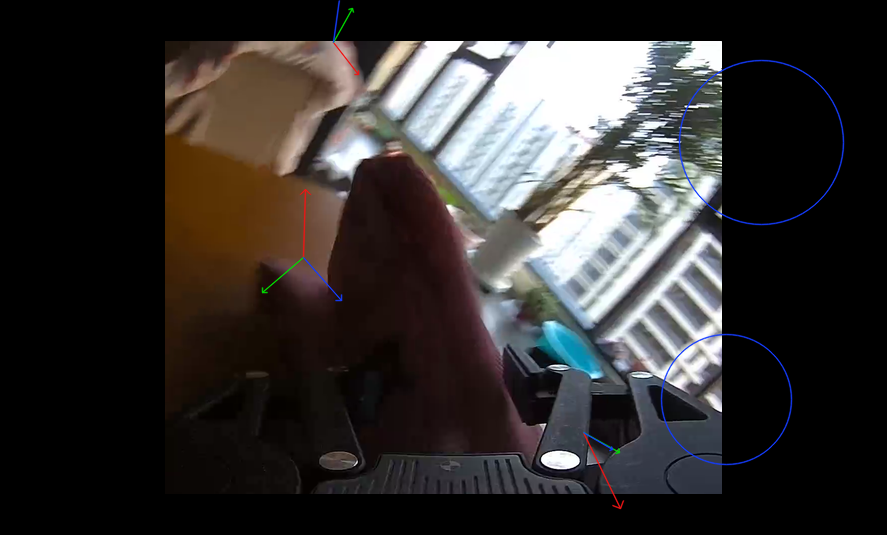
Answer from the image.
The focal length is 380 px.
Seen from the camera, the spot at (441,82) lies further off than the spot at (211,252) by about 2.90 m.
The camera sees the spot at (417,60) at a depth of 3.47 m.
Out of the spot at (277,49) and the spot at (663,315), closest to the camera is the spot at (277,49).
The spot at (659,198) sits 1.74 m from the camera.
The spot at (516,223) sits 1.90 m from the camera.
